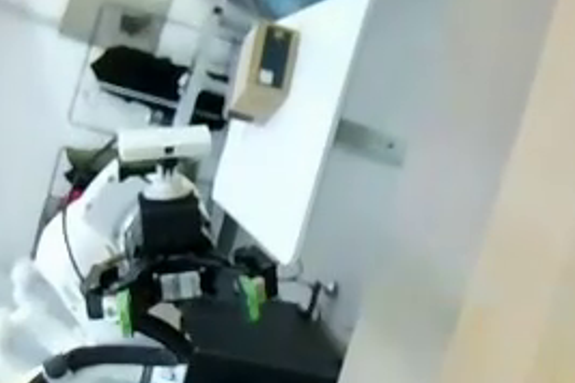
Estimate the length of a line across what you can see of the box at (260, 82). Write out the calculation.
Physical size ≈ 27.8 cm
Edges: (251, 122), (275, 24)
Apparent size = √((275 - 251)² + (122 - 24)²) = 101 px
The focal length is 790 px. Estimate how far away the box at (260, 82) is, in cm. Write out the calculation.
Depth = focal length × physical size / apparent size = 790 × 27.8 / 101 = 217.4 cm
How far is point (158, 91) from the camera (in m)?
6.116
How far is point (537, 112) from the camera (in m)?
0.496
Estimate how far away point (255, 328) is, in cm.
322.2
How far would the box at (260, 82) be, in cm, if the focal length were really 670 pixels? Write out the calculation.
Depth = focal length × physical size / apparent size = 670 × 27.8 / 101 = 184.4 cm
